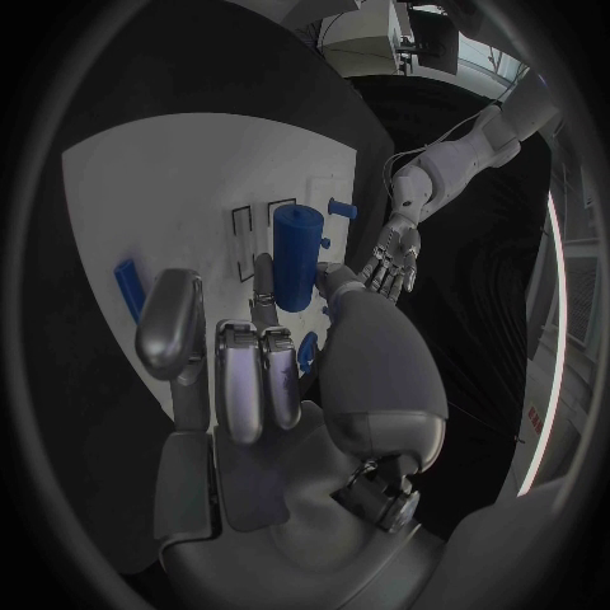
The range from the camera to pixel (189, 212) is eleven centimetres.
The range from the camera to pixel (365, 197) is thirty-seven centimetres.
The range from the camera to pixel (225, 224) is thirteen centimetres.
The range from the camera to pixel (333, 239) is thirty centimetres.
